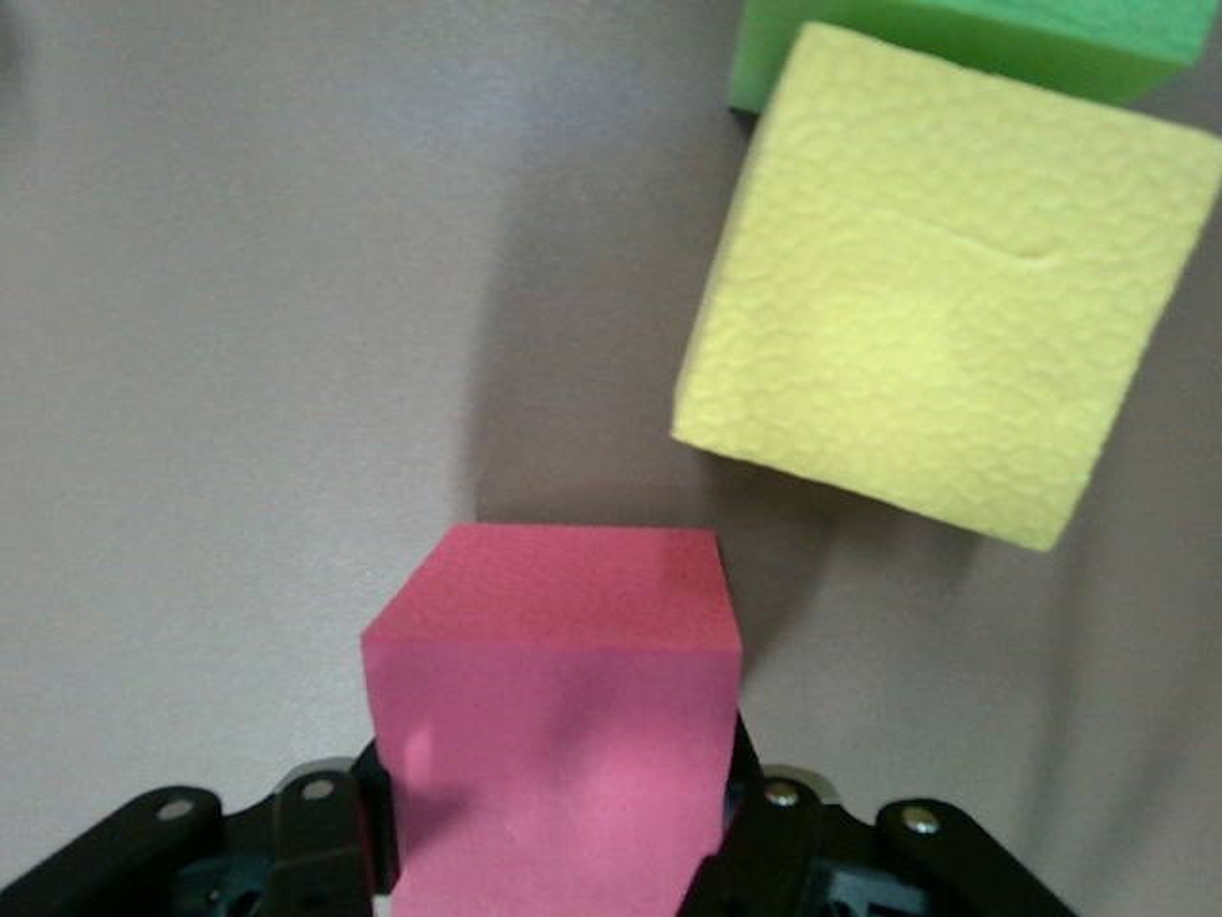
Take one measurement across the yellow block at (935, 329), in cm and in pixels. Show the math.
Actual size ≈ 6.0 cm
Opposite edges: (883, 501), (1011, 80)
Apparent size = √((1011 - 883)² + (501 - 80)²) = 440 px
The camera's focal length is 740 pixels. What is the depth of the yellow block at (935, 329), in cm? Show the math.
Depth = focal length × actual size / apparent size = 740 × 6.0 / 440 = 10.1 cm
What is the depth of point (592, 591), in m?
0.131
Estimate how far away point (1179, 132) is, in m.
0.101
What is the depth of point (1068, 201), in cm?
10.3
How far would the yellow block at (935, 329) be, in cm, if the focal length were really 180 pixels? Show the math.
Depth = focal length × actual size / apparent size = 180 × 6.0 / 440 = 2.5 cm
